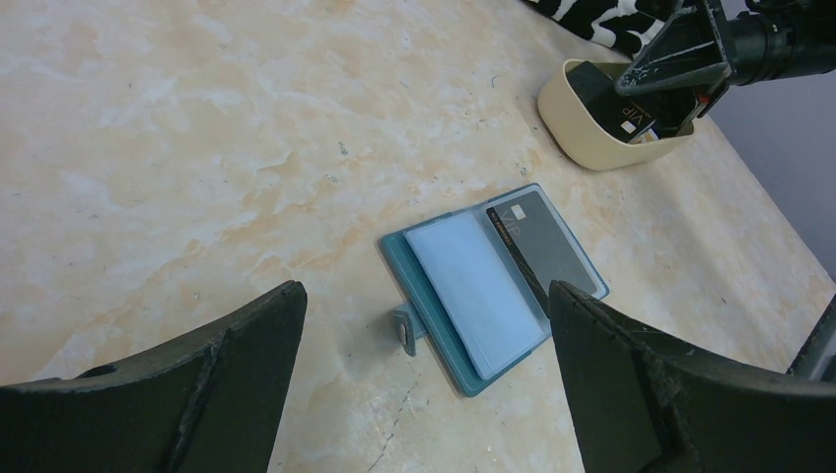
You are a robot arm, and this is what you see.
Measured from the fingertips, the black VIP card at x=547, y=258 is 170mm away.
